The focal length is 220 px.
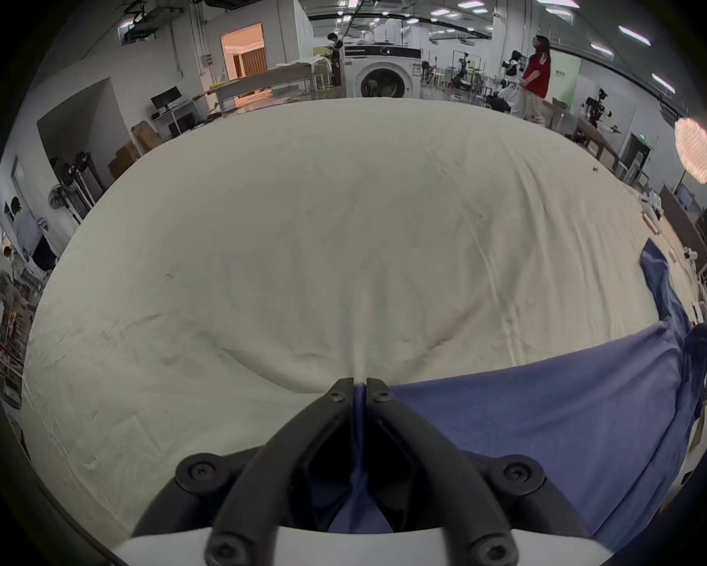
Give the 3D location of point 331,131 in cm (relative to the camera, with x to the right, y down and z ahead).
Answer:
(-3.8, -25.0, 31.1)

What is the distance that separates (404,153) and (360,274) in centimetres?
20.1

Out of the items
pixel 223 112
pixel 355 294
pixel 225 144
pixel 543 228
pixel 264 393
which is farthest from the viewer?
pixel 223 112

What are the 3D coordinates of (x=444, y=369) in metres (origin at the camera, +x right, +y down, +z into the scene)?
(0.051, 0.048, 0.111)

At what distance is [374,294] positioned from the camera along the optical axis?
0.452ft

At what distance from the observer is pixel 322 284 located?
14.4 centimetres

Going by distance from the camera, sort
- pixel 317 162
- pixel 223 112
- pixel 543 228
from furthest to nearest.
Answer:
pixel 223 112, pixel 317 162, pixel 543 228

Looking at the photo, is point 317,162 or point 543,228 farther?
point 317,162

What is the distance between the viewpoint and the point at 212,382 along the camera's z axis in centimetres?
10.8

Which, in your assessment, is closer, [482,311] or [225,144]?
[482,311]

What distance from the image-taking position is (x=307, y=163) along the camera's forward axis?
243 mm

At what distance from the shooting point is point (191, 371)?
11.2 centimetres

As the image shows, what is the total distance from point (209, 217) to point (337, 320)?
18.6 cm

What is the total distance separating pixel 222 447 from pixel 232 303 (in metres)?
0.094

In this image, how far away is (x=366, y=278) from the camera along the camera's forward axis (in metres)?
0.145

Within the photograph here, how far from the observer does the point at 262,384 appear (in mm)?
110

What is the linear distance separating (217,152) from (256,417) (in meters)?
0.446

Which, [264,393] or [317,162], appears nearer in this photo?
[264,393]

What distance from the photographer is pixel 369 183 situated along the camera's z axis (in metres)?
0.208

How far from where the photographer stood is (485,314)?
126mm

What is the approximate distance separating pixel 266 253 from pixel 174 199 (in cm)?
23.3

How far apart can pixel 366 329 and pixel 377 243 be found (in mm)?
67

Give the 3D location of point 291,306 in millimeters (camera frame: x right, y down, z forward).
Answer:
(-39, 15, 136)
